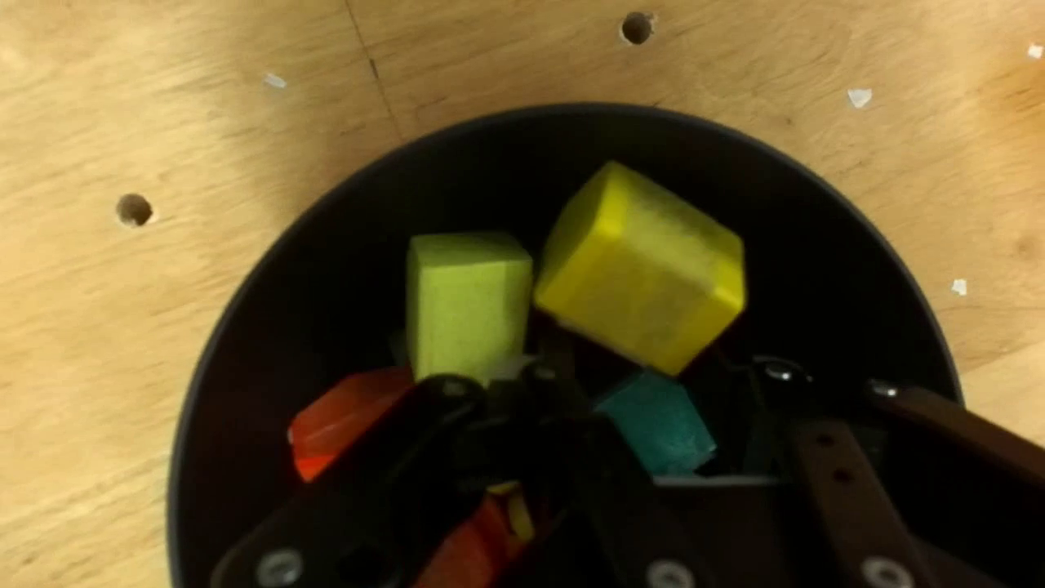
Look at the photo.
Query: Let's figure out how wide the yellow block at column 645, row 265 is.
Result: 1.9 inches
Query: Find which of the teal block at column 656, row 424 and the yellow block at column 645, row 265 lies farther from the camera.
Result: the teal block
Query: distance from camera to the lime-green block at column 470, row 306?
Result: 5.7 inches
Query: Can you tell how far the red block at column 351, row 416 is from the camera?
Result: 6.0 inches
